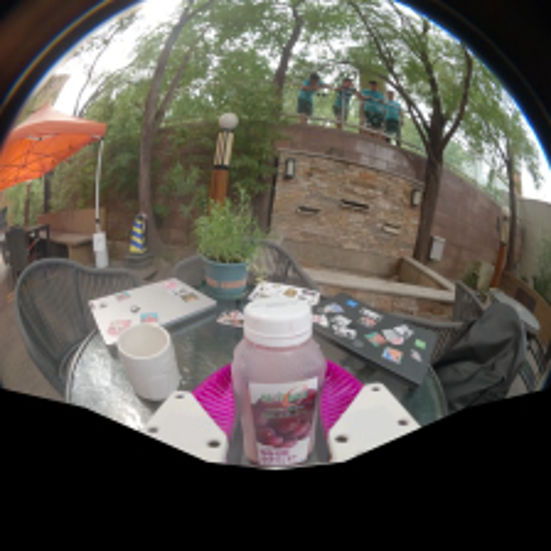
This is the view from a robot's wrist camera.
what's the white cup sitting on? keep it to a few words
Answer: The glass table.
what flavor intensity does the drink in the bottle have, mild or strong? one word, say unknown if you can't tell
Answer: Unknown
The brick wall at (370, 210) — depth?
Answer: About 10.1 ft
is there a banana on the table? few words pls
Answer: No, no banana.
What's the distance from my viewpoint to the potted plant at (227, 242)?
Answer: About 1.9 ft
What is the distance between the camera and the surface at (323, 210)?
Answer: About 10.2 ft
